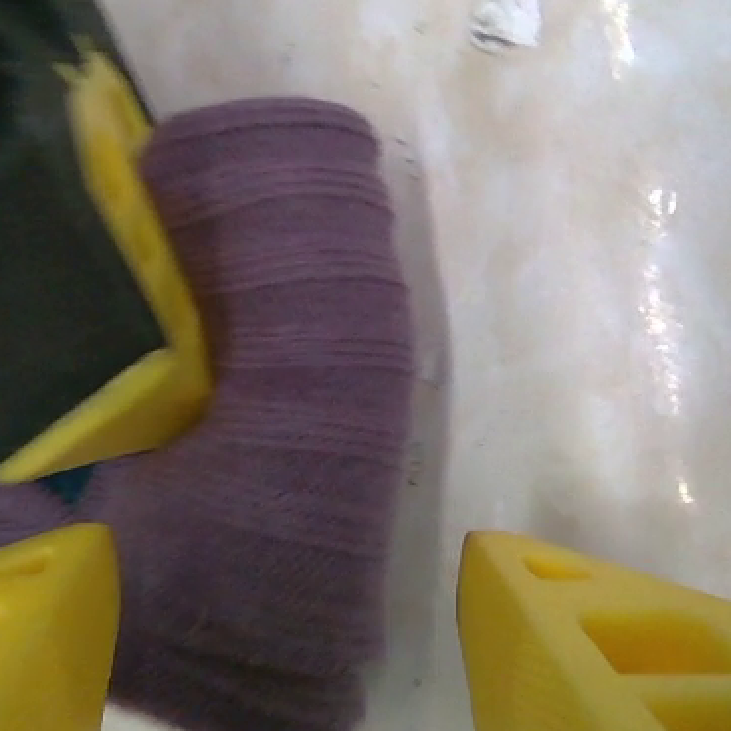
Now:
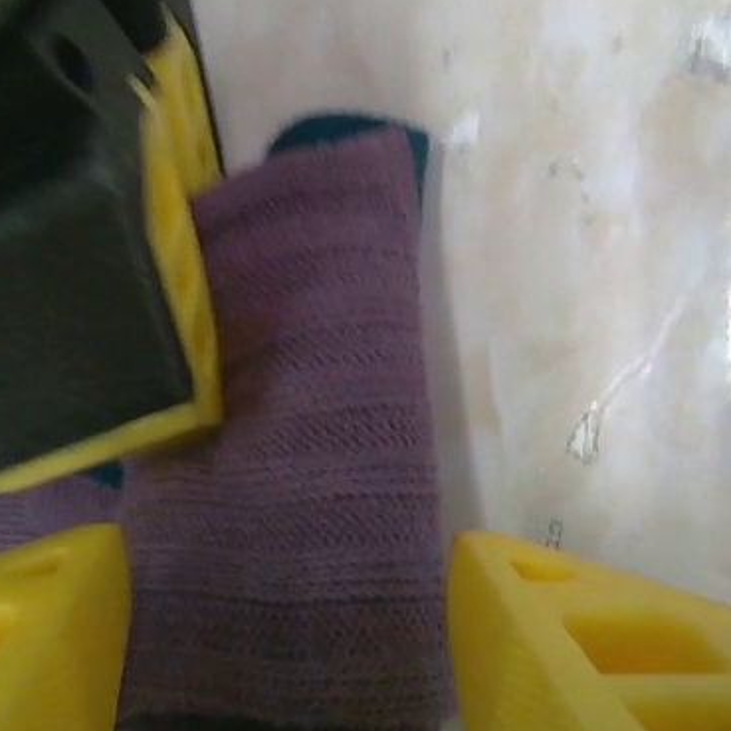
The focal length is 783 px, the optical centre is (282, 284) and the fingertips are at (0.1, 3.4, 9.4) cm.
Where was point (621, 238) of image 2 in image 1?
[442, 191]
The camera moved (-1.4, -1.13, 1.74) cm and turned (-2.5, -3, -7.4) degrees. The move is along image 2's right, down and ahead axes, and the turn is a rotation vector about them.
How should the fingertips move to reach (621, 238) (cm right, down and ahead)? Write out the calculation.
Same point in image 1: (442, 191)
Lens distortion: small
With the camera's turn undone = (442, 191) rotated by (2.5, 3, 7.4) degrees = (499, 179)
Parallax in x = 499 - 621 = -122 px
Pixels from centre = 499 - 282 = 217 px
Depth = (focal length × move right - pixels from centre × move ahead) / parallax = (783 × (-1.4) - 217 × 1.74) / (-122) = (-1096.2 - 377.58) / (-122) = -1473.78 / (-122) = 12.1 cm
Right of the camera = (x - centre x) × depth / focal length = (621 - 282) × 12.1 / 783 = 5.2 cm
Down from the camera = (y - centre y) × depth / focal length = (238 - 284) × 12.1 / 783 = -0.7 cm
Offset = (right, down, depth) - fingertips = (5.2, -0.7, 12.1) - (0.1, 3.4, 9.4) = (5.1, -4.1, 2.7) cm
Would closing now pinch that exact spot? no
